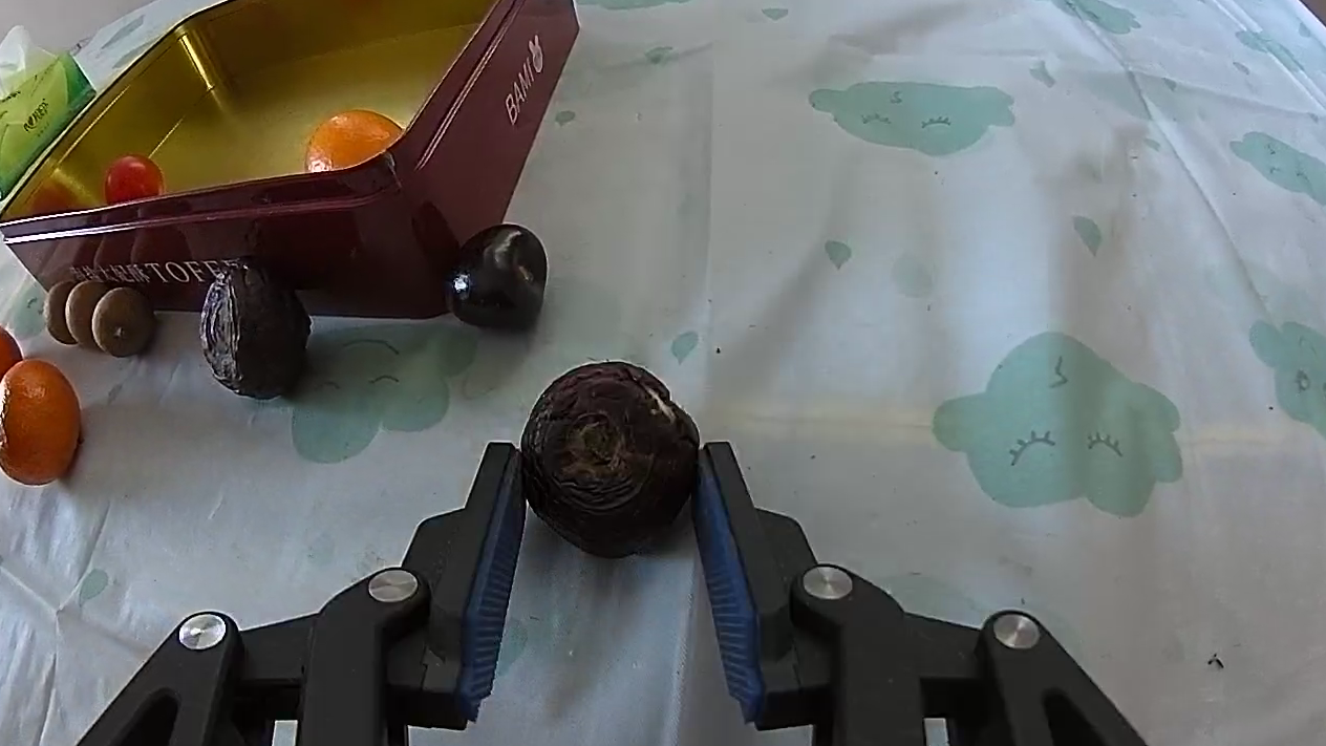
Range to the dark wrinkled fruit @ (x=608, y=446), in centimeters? Roughly 11.1 cm.
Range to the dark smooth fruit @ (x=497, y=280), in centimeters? Roughly 15.3 cm.
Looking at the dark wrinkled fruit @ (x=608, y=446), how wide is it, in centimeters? 3.3 cm
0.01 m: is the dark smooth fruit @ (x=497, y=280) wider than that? Yes.
